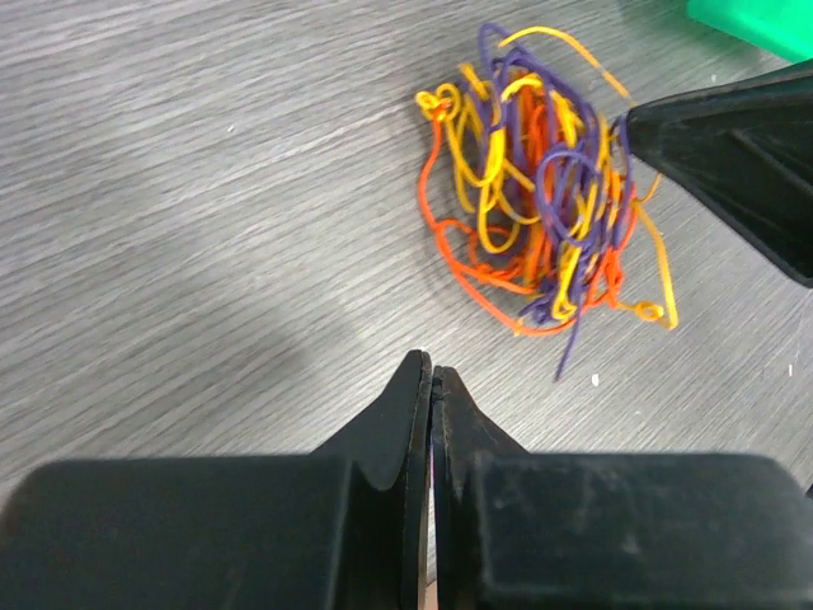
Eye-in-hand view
The left/right gap between the gripper fingers and the green plastic bin at [803, 28] measures 7.0 inches to the right.
